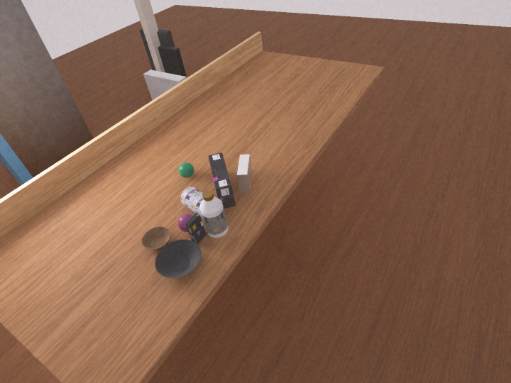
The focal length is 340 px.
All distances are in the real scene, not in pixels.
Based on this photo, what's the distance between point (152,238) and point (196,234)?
154 mm.
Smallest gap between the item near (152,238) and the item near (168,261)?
15 mm.
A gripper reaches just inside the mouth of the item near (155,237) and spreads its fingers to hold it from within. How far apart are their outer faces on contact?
83 mm.
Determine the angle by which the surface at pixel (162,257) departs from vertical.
49 degrees.
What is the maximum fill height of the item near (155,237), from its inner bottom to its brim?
22 mm.
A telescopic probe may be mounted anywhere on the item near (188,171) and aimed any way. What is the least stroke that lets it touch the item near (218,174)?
66 mm.
